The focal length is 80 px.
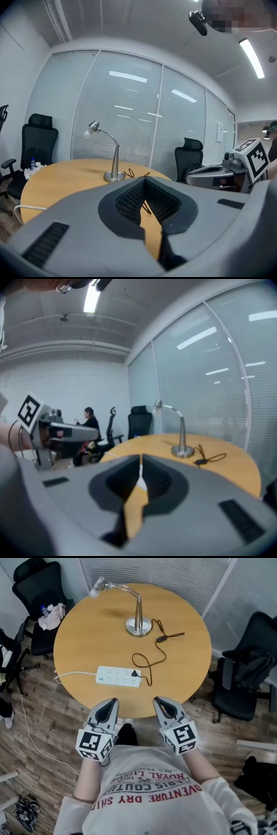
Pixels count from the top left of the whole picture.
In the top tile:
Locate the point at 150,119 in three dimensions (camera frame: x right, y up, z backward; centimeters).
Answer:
(15.8, 26.4, -108.8)

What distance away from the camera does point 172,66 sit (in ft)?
3.610

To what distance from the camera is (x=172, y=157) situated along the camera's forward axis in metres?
1.175

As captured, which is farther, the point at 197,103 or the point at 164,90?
the point at 197,103

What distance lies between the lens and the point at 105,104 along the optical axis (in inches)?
38.33

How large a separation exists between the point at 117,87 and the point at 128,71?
337 mm

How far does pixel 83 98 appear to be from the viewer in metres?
0.914

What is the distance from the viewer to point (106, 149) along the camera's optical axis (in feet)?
3.286

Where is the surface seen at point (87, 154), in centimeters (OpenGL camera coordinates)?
(-65.8, -20.5, -95.8)

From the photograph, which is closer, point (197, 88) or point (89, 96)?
point (89, 96)

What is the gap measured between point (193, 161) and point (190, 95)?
1137mm

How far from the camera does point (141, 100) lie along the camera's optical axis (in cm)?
105.5

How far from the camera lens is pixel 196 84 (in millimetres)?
1239

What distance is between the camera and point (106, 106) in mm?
980

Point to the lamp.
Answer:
[113, 157]

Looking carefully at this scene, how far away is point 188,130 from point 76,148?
169.6cm

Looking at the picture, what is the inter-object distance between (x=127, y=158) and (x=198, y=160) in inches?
40.05
